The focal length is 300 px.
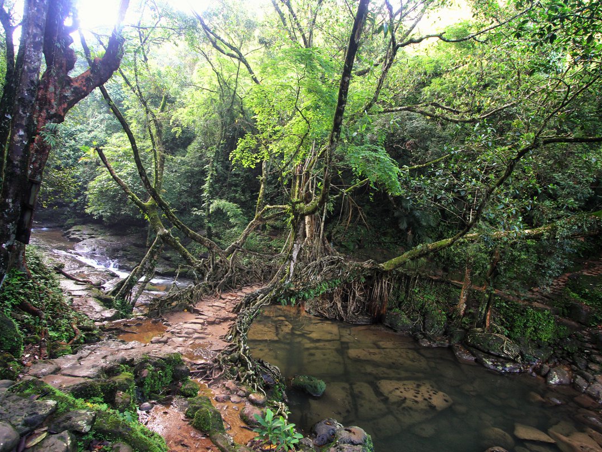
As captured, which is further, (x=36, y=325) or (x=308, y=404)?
(x=308, y=404)

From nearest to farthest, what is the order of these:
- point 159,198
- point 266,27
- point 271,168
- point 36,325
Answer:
1. point 36,325
2. point 159,198
3. point 266,27
4. point 271,168

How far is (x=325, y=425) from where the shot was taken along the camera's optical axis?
496 centimetres

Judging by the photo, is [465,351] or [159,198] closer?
[159,198]

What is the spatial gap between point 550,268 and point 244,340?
8469 millimetres

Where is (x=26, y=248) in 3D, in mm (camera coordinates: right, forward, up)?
(-4364, 4880, -363)

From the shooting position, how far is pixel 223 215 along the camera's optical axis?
50.1ft

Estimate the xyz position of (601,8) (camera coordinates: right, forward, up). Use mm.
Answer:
(3427, 3318, 2471)

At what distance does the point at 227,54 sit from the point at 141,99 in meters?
4.63

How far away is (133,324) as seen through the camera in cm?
573

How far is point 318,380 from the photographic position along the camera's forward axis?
620 cm

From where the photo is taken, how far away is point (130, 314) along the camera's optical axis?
20.6ft

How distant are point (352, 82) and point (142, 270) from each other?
691cm

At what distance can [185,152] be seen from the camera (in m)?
17.7

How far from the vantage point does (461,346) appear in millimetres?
9106

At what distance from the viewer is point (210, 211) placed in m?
14.2

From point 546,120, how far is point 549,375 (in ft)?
24.1

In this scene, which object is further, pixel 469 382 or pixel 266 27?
pixel 266 27

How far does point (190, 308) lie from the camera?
698 centimetres

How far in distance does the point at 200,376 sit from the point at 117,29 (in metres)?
5.25

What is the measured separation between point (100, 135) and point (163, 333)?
1569cm

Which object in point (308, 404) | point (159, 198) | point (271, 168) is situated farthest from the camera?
point (271, 168)

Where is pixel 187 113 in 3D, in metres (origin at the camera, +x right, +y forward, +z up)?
(-4.97, 13.22, 4.90)
